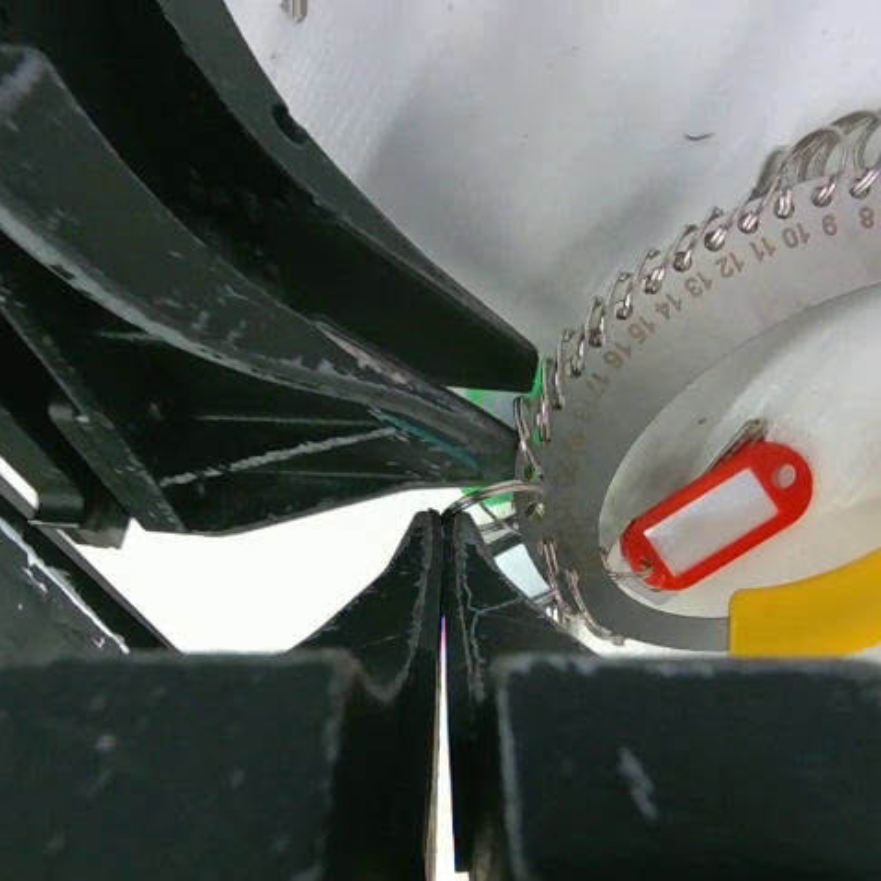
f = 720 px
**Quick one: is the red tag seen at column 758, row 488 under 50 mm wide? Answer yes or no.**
yes

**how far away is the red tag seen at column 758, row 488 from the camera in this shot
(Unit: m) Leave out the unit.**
0.174

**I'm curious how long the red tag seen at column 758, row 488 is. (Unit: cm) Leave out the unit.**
4.9

